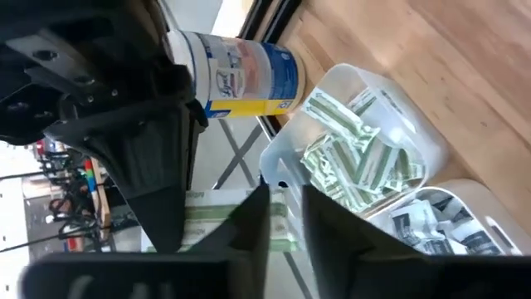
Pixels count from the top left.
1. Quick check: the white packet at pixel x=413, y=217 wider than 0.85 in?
Yes
